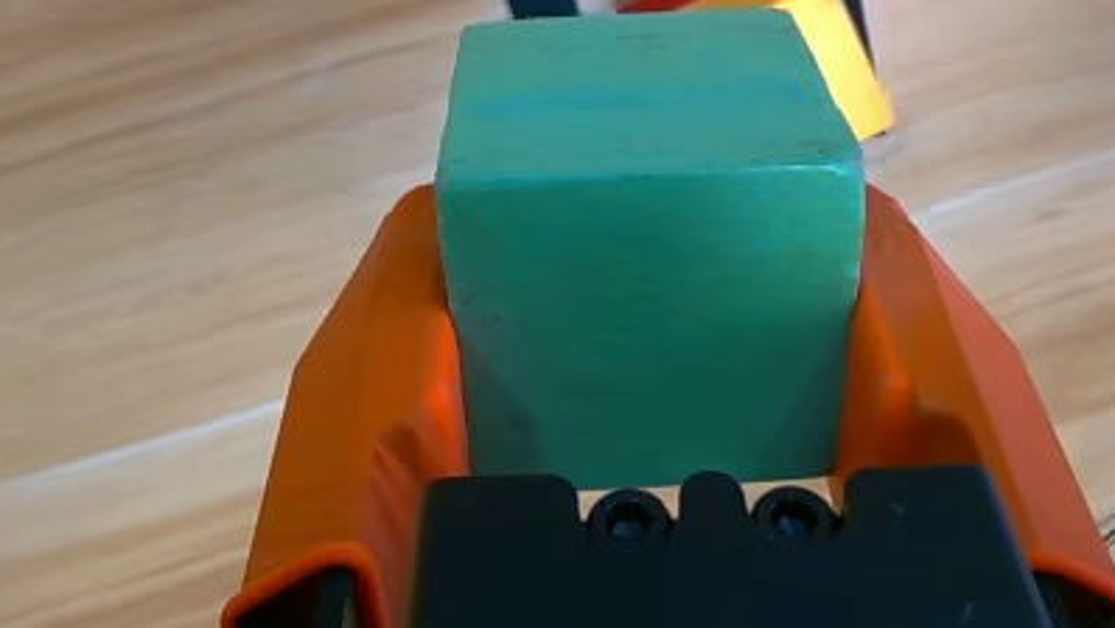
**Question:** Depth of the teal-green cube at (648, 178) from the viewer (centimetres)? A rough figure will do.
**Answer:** around 11 centimetres

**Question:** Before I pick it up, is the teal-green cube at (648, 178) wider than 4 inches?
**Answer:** no

